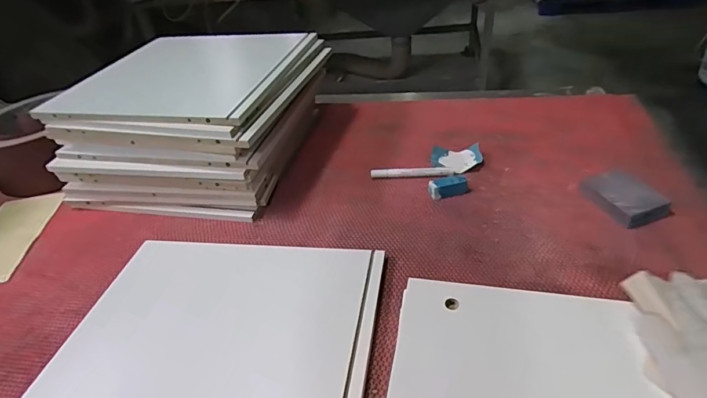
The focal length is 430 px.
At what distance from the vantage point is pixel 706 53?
2052mm

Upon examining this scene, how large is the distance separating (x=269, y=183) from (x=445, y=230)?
316 millimetres

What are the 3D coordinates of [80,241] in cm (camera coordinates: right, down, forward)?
(-46.2, 7.1, 72.2)

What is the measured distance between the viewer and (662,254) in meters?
0.560

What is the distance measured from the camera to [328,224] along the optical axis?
68.8 cm

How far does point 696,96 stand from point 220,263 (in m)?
2.370

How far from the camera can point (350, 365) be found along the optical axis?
472mm

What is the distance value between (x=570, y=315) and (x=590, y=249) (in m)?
0.197

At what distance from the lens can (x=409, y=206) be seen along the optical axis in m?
0.696

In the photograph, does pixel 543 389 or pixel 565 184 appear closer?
pixel 543 389

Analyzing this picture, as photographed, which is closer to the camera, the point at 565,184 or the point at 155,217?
the point at 565,184

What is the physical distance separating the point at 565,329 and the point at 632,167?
1.290 ft

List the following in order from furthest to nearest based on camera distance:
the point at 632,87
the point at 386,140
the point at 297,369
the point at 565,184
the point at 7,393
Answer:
the point at 632,87 > the point at 386,140 > the point at 297,369 > the point at 565,184 > the point at 7,393

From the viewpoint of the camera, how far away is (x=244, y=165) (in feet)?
2.233

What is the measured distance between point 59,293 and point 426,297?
58.7 centimetres

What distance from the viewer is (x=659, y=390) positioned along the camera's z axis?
0.350m

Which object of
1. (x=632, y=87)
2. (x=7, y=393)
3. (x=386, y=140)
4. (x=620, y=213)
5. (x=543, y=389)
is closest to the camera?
(x=543, y=389)

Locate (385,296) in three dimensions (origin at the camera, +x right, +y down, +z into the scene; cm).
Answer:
(4.2, 12.7, 55.8)

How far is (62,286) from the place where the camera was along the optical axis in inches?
26.96

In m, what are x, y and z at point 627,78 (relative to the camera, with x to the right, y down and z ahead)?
(1.474, -0.647, 2.296)

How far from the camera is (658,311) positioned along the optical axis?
15.28 inches

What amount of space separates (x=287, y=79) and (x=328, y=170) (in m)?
0.180

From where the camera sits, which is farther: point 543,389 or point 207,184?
point 207,184
